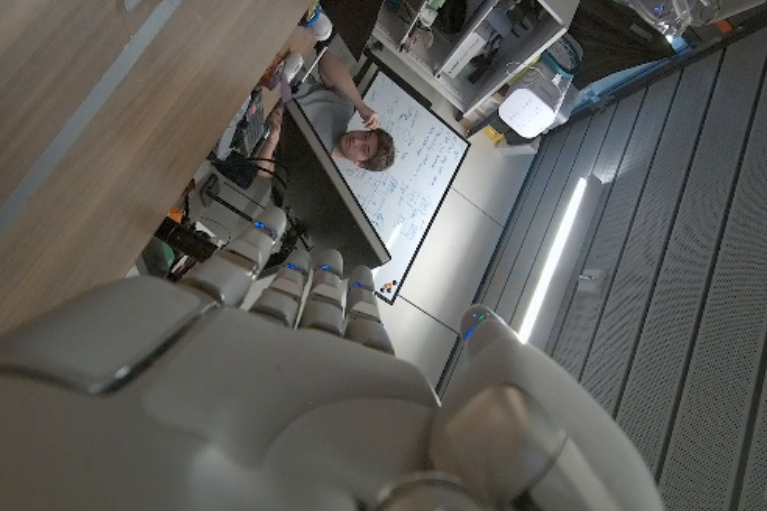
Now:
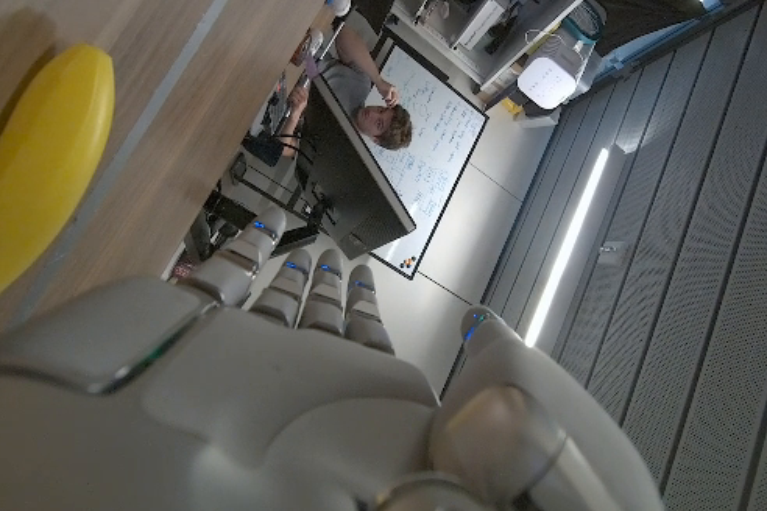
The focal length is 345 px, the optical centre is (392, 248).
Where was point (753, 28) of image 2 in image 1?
[718, 71]
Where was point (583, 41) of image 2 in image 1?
[561, 74]
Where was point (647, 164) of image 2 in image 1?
[623, 194]
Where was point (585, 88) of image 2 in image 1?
[563, 119]
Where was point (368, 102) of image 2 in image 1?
[351, 126]
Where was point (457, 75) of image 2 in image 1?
[440, 102]
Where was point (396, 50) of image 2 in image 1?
[381, 76]
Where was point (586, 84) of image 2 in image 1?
[565, 116]
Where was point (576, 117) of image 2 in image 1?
[555, 147]
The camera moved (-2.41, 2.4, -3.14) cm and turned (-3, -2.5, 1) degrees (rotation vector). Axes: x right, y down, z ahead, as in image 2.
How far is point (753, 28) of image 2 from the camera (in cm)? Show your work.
In image 1: (718, 71)
Lens distortion: small, but non-square pixels can throw off triangulation
Estimated depth ~ 164.9 cm
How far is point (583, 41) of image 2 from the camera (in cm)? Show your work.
In image 1: (561, 74)
Lens distortion: small, but non-square pixels can throw off triangulation
Estimated depth ~ 200.6 cm
